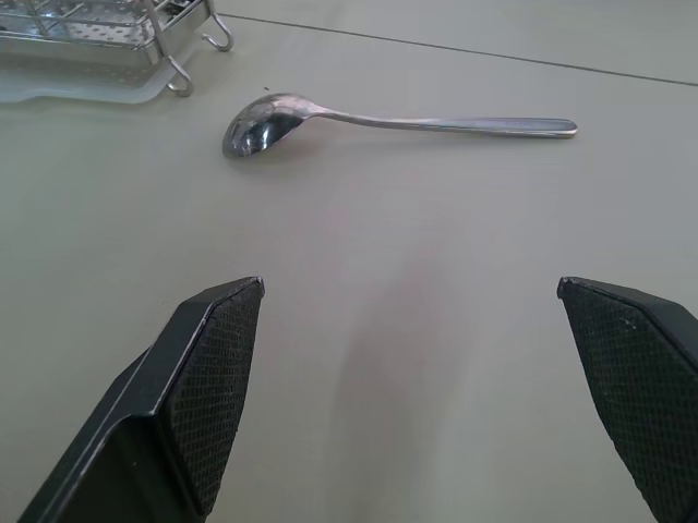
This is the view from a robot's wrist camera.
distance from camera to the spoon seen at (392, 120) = 8.2 in
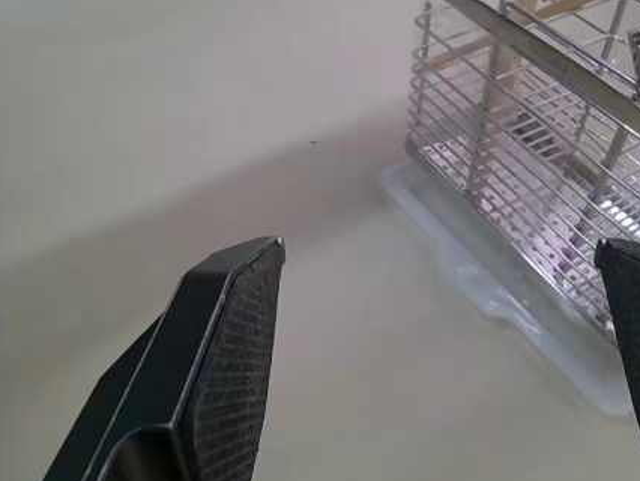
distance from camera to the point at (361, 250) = 13.5 in
